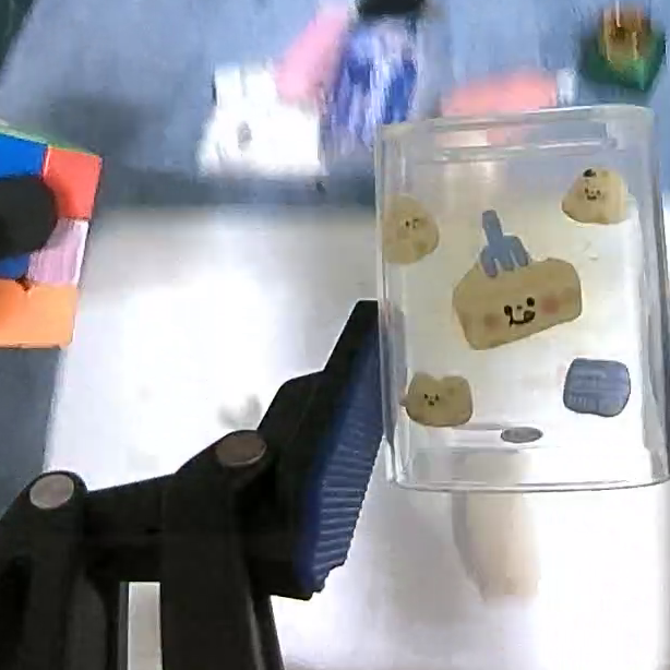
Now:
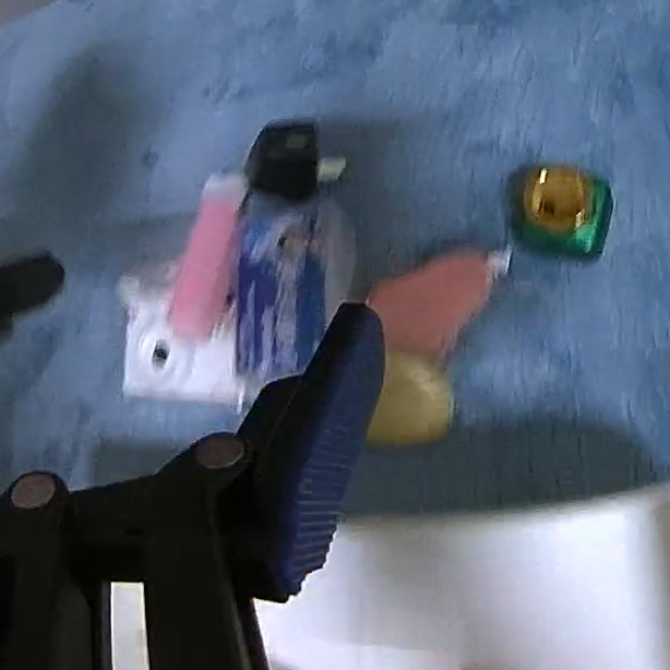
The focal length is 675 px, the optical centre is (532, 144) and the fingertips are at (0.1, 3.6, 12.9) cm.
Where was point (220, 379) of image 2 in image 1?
[303, 153]
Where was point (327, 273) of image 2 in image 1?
[420, 70]
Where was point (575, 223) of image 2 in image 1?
[633, 56]
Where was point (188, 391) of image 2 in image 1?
[268, 167]
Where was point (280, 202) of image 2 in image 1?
[387, 15]
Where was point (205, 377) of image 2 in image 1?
[288, 153]
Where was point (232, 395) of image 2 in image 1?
[312, 166]
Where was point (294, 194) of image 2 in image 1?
[400, 10]
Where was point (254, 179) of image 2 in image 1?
[366, 2]
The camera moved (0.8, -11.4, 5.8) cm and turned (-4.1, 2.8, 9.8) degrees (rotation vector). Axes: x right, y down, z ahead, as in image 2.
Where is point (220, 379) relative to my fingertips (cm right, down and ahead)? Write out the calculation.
Match in image 1: (303, 153)
Lens distortion: too large to triangulate
Depth by eye ≈ 30.5 cm
Right of the camera ≈ -16.0 cm
Down from the camera ≈ 12.1 cm
From the fingertips = (right, down, depth) - fingertips = (-16.0, 12.1, 30.5) - (0.1, 3.6, 12.9) = (-16.1, 8.5, 17.6) cm
Is that point where the fingertips would close? no
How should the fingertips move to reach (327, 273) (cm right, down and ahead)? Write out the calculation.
Match in image 1: (420, 70)
Lens distortion: small
Corrected for the turn = (420, 70) rotated by (4.1, -2.8, -9.8) degrees = (369, 43)
Disparity in y = 43 - 273 = -230 px
Pixels from centre = 43 - 144 = -101 px
Depth = (focal length · move down - pixels from centre · move ahead) / disparity = (675 · (-11.4) - (-101) · 5.8) / (-230) = (-7695 - (-585.8)) / (-230) = -7109.2 / (-230) = 30.9 cm
Right of the camera ≈ -9.8 cm
Down from the camera ≈ 6.2 cm
From the fingertips = (right, down, depth) - fingertips = (-9.8, 6.2, 30.9) - (0.1, 3.6, 12.9) = (-9.9, 2.6, 18.0) cm
Is that point where the fingertips would close? no
